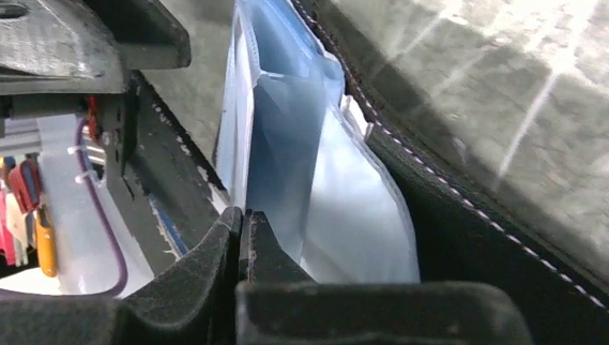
Question: Identify whichever of the spot at [60, 184] and the spot at [556, 135] lies farther from the camera.
Answer: The spot at [60, 184]

Question: I want to know how far the spot at [593, 176] is from the camera. Report lengths in cm.
Answer: 9.9 cm

Question: Is it the case that the spot at [267, 89] is closer to the camera than the spot at [232, 48]?
Answer: Yes

